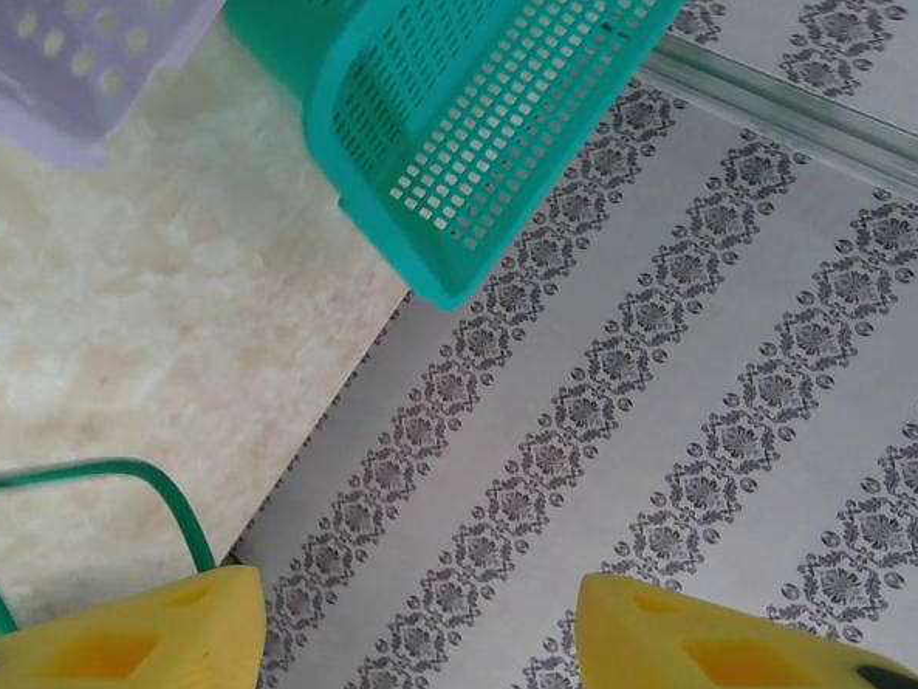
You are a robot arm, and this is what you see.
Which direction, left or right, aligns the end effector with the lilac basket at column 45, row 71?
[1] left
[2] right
1
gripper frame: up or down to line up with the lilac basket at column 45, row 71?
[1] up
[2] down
1
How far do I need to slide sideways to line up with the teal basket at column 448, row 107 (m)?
Right 0.020 metres
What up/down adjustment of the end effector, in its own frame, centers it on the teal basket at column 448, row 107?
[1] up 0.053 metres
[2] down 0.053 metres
1
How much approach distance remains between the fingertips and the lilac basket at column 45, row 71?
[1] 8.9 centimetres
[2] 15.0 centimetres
2
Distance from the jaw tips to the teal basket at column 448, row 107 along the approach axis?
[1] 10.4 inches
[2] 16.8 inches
2
